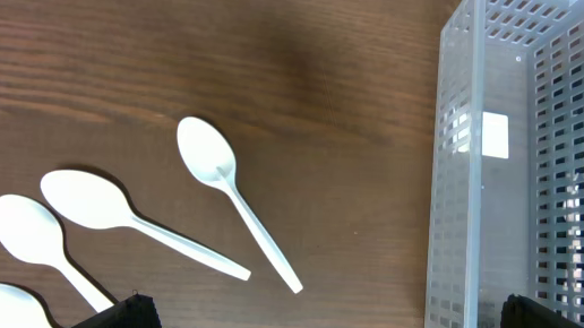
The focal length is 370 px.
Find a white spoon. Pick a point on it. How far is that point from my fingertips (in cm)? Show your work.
Where the fingertips would meet: pixel (322, 316), depth ≈ 9.5 cm
White spoon: pixel (82, 195), depth ≈ 28.5 cm
Forward = object depth - fingertip depth = 28.5 - 9.5 = 19.0 cm
Right of the fingertips ≈ -19.0 cm
Down from the fingertips ≈ -2.7 cm
Distance = sqrt(forward^2 + right^2 + down^2) = sqrt(19.0^2 + (-19.0)^2 + (-2.7)^2) = 27.0 cm
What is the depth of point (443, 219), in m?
0.309
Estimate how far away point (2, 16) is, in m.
0.298
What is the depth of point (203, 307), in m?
0.290
